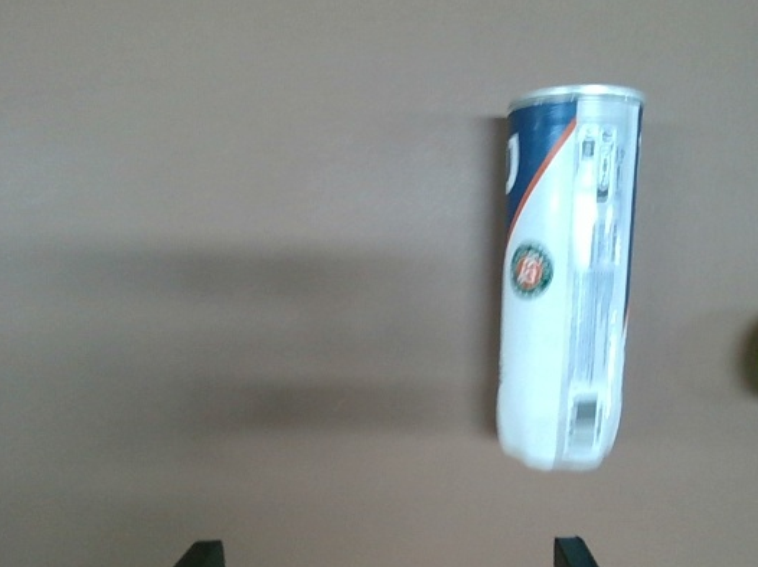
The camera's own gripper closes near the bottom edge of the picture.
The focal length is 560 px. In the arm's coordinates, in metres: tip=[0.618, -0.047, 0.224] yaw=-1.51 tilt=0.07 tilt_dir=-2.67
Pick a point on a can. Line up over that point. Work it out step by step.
Can: pixel (575, 134)
Going straight down, the gripper lands at: (398, 372)
Error right in the picture ≈ 0.096 m
Error up in the picture ≈ 0.142 m
Picture right, in the arm's axes = (cos(yaw), sin(yaw)) = (cos(-1.51), sin(-1.51)) = (0.061, -0.998)
Picture up, in the arm's axes = (-sin(yaw), cos(yaw)) = (0.998, 0.061)
Move = error right × picture right + error up × picture up = 0.096 × (0.061, -0.998) + 0.142 × (0.998, 0.061) = (0.148, -0.087) m
Goal = tip + move = (0.618, -0.047) + (0.148, -0.087) = (0.766, -0.134) m
Length of the move = √(0.148² + (-0.087)²) = 0.172 m
Already lined up (within 0.02 m)? 0.172 ≥ 0.02, so no
